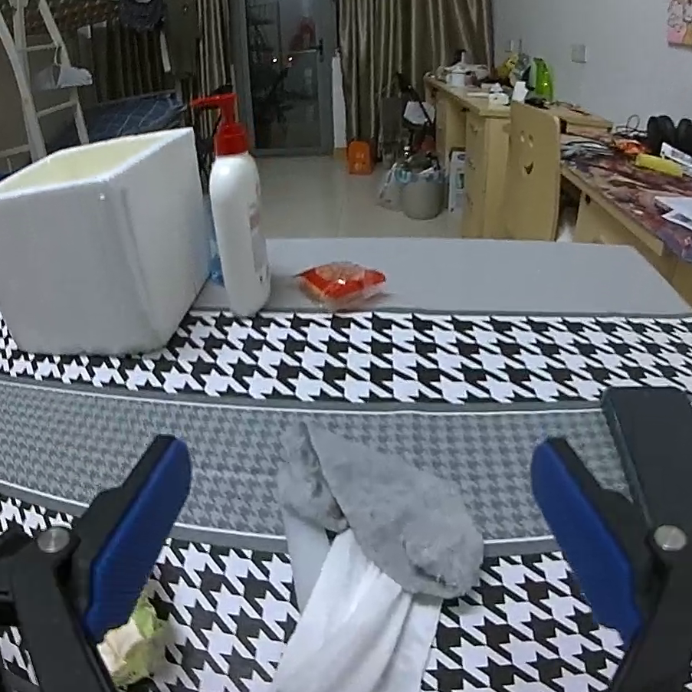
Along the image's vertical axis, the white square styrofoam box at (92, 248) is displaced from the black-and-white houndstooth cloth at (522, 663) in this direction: up.
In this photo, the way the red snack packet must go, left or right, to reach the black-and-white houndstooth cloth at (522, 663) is right.
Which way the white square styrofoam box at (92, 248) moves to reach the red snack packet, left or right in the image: right.
